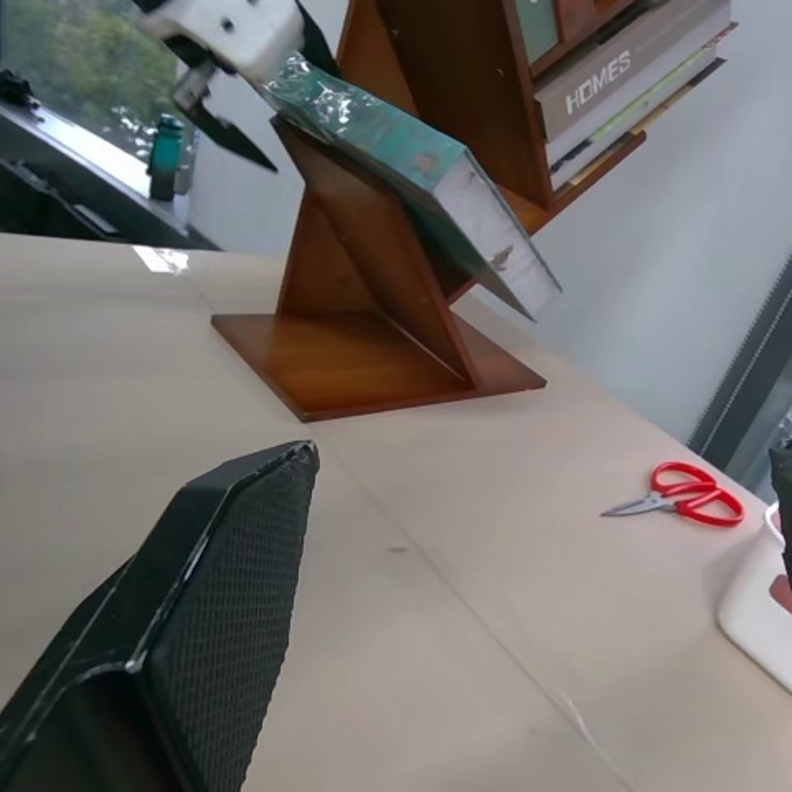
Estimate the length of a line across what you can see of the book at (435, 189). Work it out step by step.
Actual size ≈ 21.8 cm
Edge pixels: (292, 57), (552, 296)
Size in pixels = √((552 − 292)² + (296 − 57)²) = 353 px
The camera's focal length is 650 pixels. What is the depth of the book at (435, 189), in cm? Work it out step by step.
Distance from the camera = focal length × actual size / size in pixels = 650 × 21.8 / 353 = 40.1 cm
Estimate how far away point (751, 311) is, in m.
0.77
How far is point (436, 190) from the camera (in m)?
0.35
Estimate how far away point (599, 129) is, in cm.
52.5
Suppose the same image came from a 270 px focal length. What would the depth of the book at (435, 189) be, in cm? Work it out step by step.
Distance from the camera = focal length × actual size / size in pixels = 270 × 21.8 / 353 = 16.7 cm
